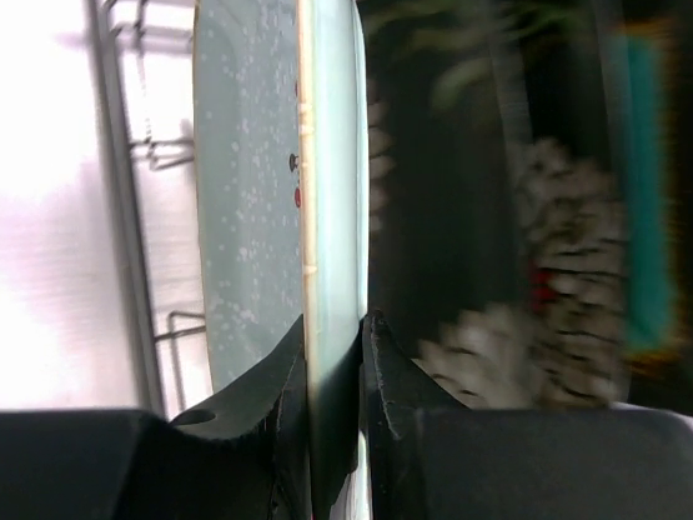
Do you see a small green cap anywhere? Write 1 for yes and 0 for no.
0
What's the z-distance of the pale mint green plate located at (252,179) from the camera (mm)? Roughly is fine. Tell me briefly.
Looks like 186 mm.
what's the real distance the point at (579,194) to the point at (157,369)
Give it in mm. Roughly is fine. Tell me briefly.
About 253 mm, straight-line.
